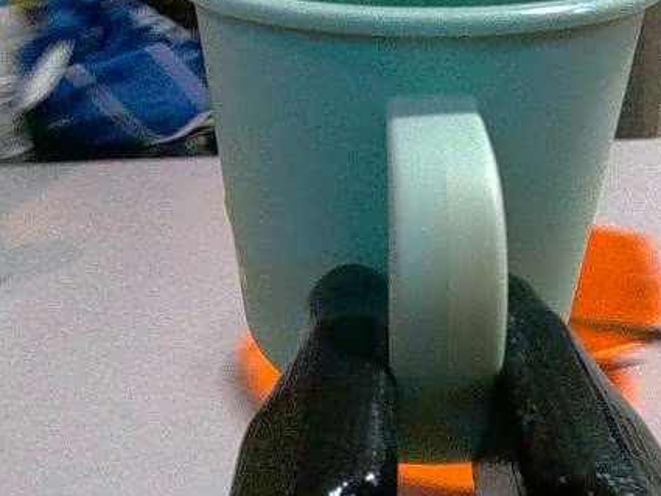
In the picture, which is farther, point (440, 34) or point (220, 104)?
point (220, 104)

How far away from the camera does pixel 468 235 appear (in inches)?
2.59

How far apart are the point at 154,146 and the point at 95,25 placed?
0.645 ft

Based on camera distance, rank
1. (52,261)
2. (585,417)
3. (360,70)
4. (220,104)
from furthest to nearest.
(52,261) → (220,104) → (360,70) → (585,417)

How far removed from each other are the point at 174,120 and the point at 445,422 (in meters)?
0.921

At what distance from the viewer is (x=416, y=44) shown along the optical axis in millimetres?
79

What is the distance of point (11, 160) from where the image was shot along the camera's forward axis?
93.8 centimetres

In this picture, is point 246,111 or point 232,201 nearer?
point 246,111

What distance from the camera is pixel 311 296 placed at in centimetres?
9.1

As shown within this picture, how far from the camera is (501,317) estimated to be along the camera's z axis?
68mm

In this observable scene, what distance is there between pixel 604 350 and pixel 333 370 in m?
0.257

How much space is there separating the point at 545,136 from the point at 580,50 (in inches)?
0.50

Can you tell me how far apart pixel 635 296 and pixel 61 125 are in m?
0.844

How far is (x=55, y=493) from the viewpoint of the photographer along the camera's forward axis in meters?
0.299

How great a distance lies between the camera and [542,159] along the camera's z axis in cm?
9.2

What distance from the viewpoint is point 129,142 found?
94.1 centimetres

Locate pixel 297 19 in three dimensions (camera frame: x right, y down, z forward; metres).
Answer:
(-0.004, -0.030, 0.082)

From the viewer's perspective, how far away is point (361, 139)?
0.087m

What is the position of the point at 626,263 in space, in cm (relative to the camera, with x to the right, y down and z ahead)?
(17.5, 0.9, 36.0)

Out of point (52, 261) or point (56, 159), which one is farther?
point (56, 159)

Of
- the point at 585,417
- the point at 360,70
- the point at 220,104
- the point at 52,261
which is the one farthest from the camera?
the point at 52,261

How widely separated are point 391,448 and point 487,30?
51 mm

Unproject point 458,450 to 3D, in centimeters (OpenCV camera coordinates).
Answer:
(1.6, 2.5, 7.6)
